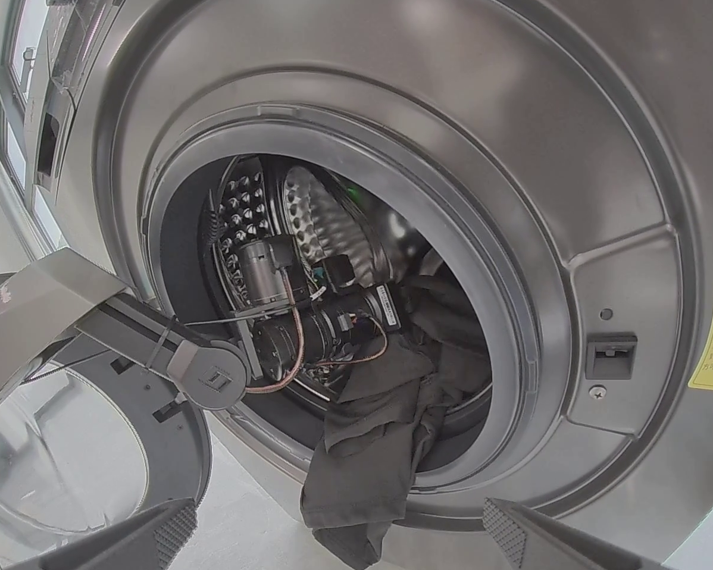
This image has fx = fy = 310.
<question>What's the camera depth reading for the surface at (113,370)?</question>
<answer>The camera is 269 mm from the surface at (113,370).</answer>
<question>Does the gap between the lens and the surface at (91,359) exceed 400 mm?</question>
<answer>No.</answer>
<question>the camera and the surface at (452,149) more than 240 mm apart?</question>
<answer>No.</answer>
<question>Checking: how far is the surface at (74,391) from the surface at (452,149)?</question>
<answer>I get 394 mm.</answer>
